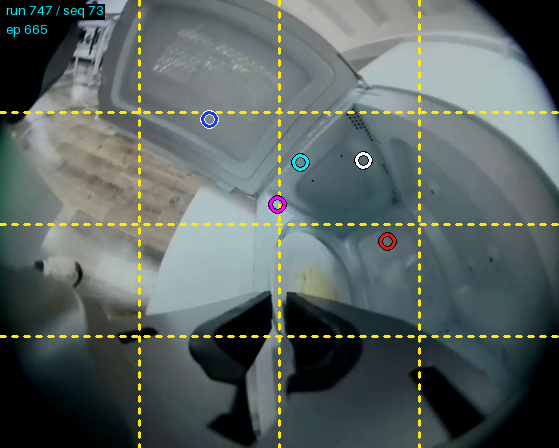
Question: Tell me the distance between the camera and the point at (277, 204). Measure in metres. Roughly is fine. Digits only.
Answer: 0.21

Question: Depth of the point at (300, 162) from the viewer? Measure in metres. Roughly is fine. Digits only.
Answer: 0.17

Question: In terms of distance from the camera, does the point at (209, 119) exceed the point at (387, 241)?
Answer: No.

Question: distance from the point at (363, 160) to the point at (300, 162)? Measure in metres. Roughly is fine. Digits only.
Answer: 0.11

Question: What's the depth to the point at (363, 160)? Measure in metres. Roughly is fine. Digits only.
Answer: 0.18

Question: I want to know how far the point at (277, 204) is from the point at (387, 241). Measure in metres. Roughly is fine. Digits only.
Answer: 0.27

